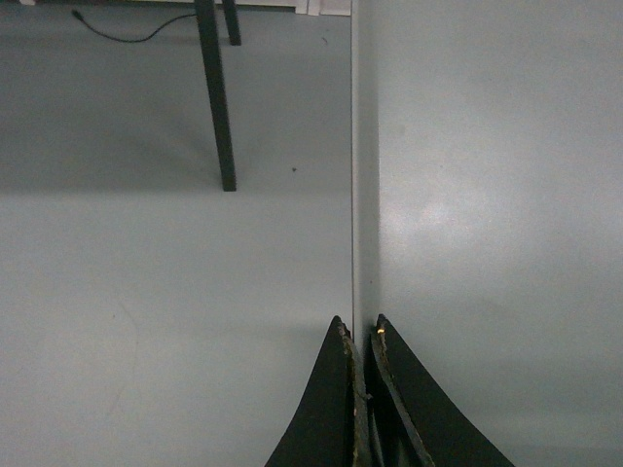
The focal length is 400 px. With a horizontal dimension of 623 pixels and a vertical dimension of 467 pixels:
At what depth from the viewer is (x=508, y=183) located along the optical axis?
116mm

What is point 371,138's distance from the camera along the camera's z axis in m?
0.125

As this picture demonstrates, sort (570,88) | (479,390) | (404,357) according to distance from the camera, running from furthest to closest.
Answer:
(570,88) > (479,390) > (404,357)

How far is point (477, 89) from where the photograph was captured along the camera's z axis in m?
0.124

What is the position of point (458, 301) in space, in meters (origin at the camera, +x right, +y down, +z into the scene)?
(0.038, 0.017, 0.109)

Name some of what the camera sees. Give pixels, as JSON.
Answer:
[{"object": "dark table leg", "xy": [216, 97]}]

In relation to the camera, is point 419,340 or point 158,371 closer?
point 419,340

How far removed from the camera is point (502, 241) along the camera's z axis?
11.3cm

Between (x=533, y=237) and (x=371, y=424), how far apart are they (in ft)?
0.234

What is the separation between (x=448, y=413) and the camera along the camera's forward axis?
0.222ft

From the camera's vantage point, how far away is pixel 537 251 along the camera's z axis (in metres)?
0.113

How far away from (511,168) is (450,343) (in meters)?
0.055

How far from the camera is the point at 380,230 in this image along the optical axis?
4.62 inches

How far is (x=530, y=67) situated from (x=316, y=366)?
11.9 centimetres

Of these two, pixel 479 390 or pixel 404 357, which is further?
pixel 479 390

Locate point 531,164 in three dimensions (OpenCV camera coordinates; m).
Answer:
(0.064, -0.023, 0.119)

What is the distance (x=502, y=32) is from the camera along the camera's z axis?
0.133 metres

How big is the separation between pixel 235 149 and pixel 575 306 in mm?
1105
